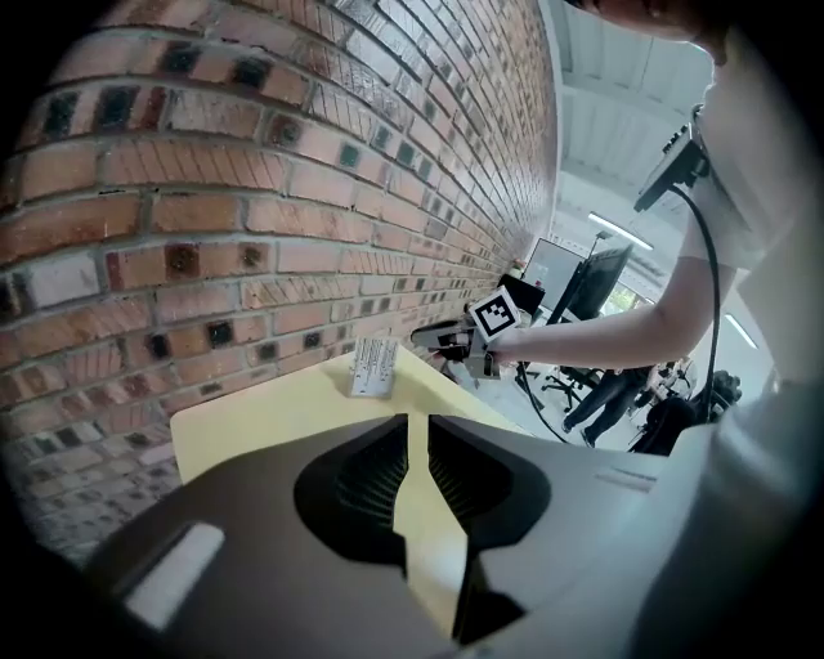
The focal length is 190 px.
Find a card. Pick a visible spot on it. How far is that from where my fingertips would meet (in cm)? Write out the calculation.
Where the fingertips would meet: at (427, 413), depth ≈ 11.0 cm
Card: at (374, 368), depth ≈ 39.9 cm
Ahead = object depth - fingertip depth = 39.9 - 11.0 = 28.9 cm
Right of the fingertips ≈ -9.2 cm
Down from the fingertips ≈ 4.1 cm
Total distance = √(ahead² + right² + down²) = √(28.9² + (-9.2)² + 4.1²) = 30.6 cm
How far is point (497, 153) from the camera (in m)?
0.565
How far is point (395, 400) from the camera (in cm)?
42.9
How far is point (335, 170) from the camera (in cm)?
24.9
